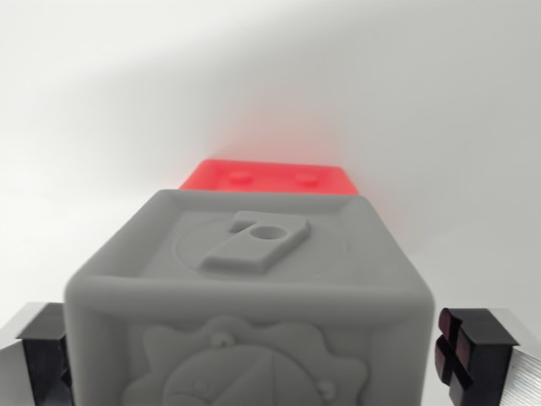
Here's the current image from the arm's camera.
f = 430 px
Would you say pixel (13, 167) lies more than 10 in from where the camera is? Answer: no
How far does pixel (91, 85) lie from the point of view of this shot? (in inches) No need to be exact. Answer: 6 in or so.
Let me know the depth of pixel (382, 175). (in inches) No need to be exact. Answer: 7 in from the camera.
